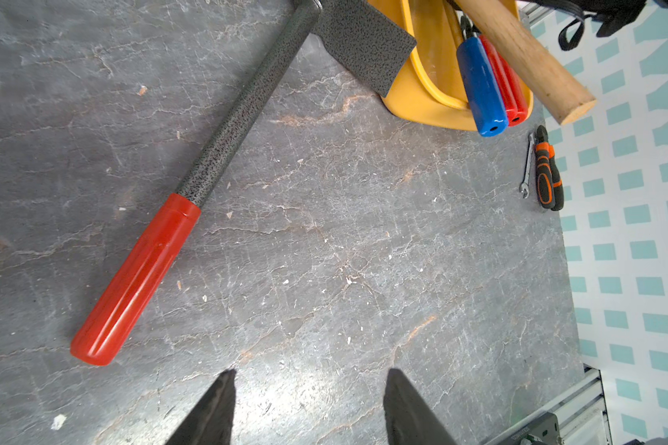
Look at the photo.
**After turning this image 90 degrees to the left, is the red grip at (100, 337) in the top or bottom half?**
bottom

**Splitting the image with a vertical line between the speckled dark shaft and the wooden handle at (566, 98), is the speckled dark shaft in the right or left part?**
left

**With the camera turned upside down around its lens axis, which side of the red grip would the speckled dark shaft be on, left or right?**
left

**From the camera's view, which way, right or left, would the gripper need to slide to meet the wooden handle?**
right

